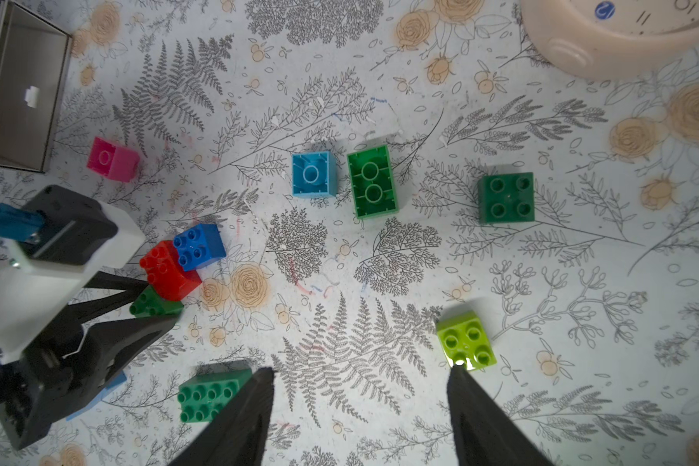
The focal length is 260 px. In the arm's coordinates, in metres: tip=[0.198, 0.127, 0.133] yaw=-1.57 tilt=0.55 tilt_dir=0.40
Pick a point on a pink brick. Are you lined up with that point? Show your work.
Pink brick: at (113, 160)
Going straight down, the gripper lands at: (396, 305)
Offset right in the image ≈ -0.266 m
Offset up in the image ≈ 0.119 m
Image right, in the arm's axes = (cos(yaw), sin(yaw)) = (cos(-1.57), sin(-1.57)) = (0.001, -1.000)
Image up, in the arm's axes = (-sin(yaw), cos(yaw)) = (1.000, 0.001)
Move = offset right · image right + offset up · image up = -0.266 · (0.001, -1.000) + 0.119 · (1.000, 0.001) = (0.119, 0.266) m
Target = tip + move = (0.198, 0.127) + (0.119, 0.266) = (0.317, 0.393) m
Distance to move = √(0.119² + 0.266²) = 0.291 m
Lined up (within 0.02 m)? 0.291 ≥ 0.02, so no
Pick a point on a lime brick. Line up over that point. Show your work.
Lime brick: at (461, 332)
Going straight down, the gripper lands at: (396, 305)
Offset right in the image ≈ 0.047 m
Offset up in the image ≈ -0.012 m
Image right, in the arm's axes = (cos(yaw), sin(yaw)) = (cos(-1.57), sin(-1.57)) = (0.001, -1.000)
Image up, in the arm's axes = (-sin(yaw), cos(yaw)) = (1.000, 0.001)
Move = offset right · image right + offset up · image up = 0.047 · (0.001, -1.000) + (-0.012) · (1.000, 0.001) = (-0.012, -0.047) m
Target = tip + move = (0.198, 0.127) + (-0.012, -0.047) = (0.186, 0.080) m
Distance to move = √((-0.012)² + (-0.047)²) = 0.049 m
Lined up before the move (within 0.02 m)? 0.049 ≥ 0.02, so no
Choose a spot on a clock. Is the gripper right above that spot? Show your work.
Clock: at (608, 39)
Going straight down, the gripper lands at: (396, 305)
Offset right in the image ≈ 0.128 m
Offset up in the image ≈ 0.160 m
Image right, in the arm's axes = (cos(yaw), sin(yaw)) = (cos(-1.57), sin(-1.57)) = (0.001, -1.000)
Image up, in the arm's axes = (-sin(yaw), cos(yaw)) = (1.000, 0.001)
Move = offset right · image right + offset up · image up = 0.128 · (0.001, -1.000) + 0.160 · (1.000, 0.001) = (0.160, -0.128) m
Target = tip + move = (0.198, 0.127) + (0.160, -0.128) = (0.358, -0.001) m
Distance to move = √(0.160² + (-0.128)²) = 0.205 m
Lined up (within 0.02 m)? 0.205 ≥ 0.02, so no
